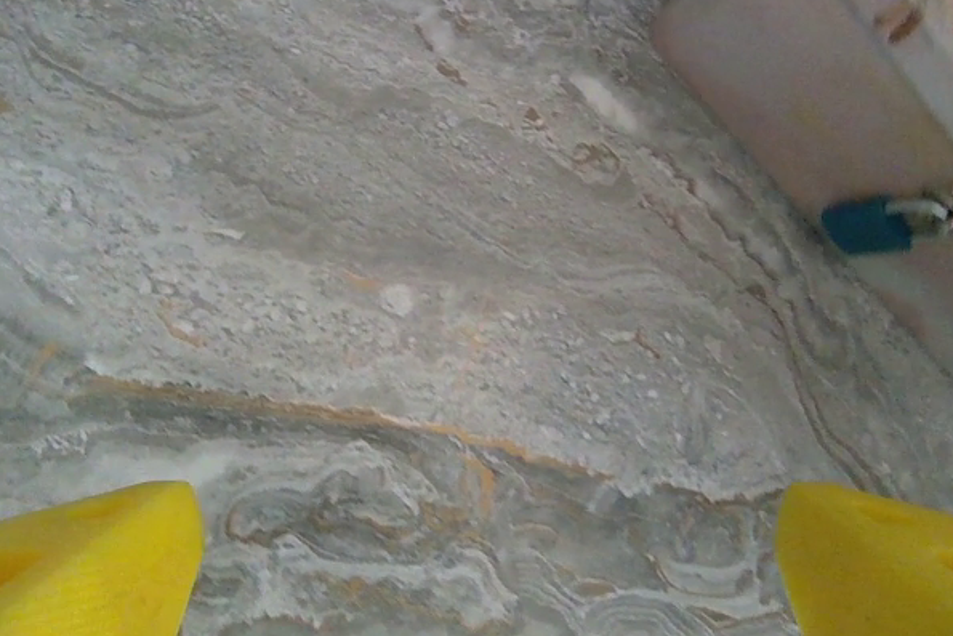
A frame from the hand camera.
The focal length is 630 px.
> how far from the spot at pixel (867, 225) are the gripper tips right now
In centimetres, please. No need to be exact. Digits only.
22
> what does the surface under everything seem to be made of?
It looks like marble or a marble-patterned material.
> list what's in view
swirly grey surface, pinkish-beige object, small blue and silvery item, yellow gripper fingers
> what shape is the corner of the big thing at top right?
rounded
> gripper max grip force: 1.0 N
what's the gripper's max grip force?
1.0 N
